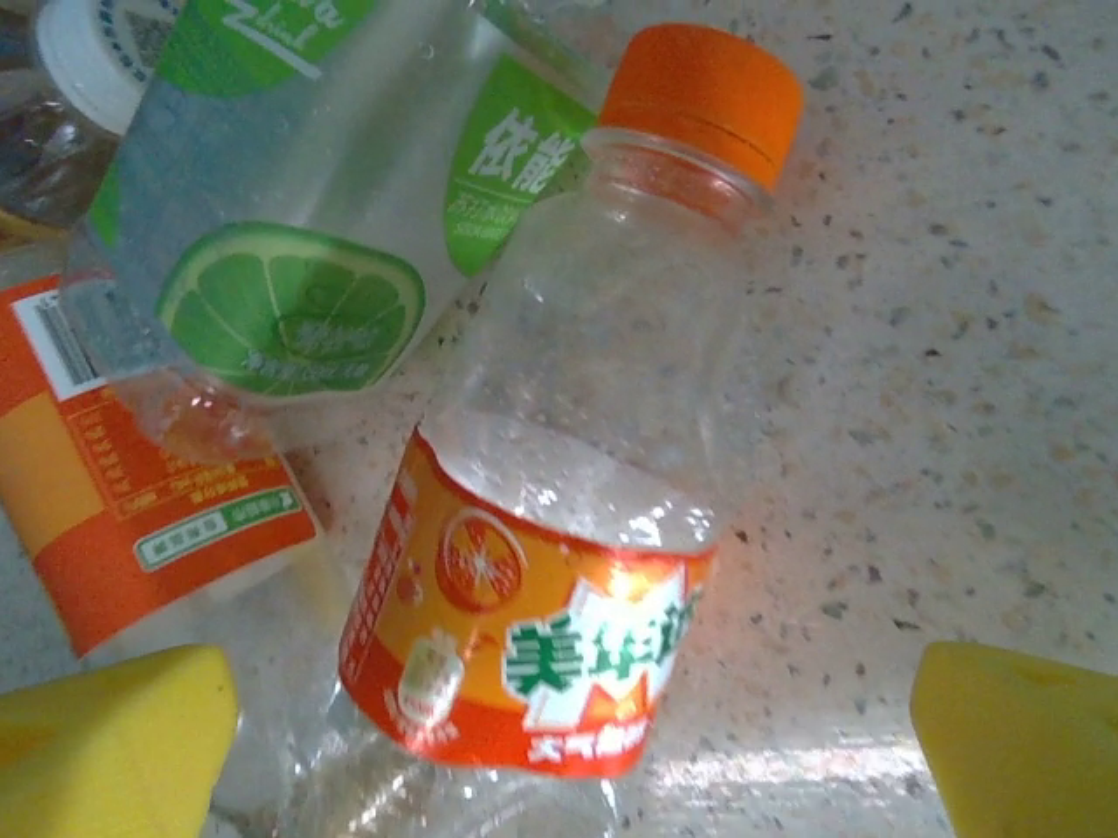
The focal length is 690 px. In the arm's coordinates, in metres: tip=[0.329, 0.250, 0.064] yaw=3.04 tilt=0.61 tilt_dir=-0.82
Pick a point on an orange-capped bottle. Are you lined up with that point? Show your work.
Orange-capped bottle: pixel (577, 526)
Going straight down, the gripper lands at: (586, 667)
Gap right in the image ≈ 0.000 m
Gap up in the image ≈ 0.020 m
Image right, in the arm's axes = (cos(yaw), sin(yaw)) = (cos(3.04), sin(3.04)) = (-0.995, 0.101)
Image up, in the arm's axes = (-sin(yaw), cos(yaw)) = (-0.101, -0.995)
Move = gap right × image right + gap up × image up = 0.000 × (-0.995, 0.101) + 0.020 × (-0.101, -0.995) = (-0.002, -0.020) m
New position = tip + move = (0.329, 0.250) + (-0.002, -0.020) = (0.327, 0.230) m
Length of the move = √((-0.002)² + (-0.020)²) = 0.02010 m
Lined up (within 0.02 m)? 0.02010 ≥ 0.02, so no
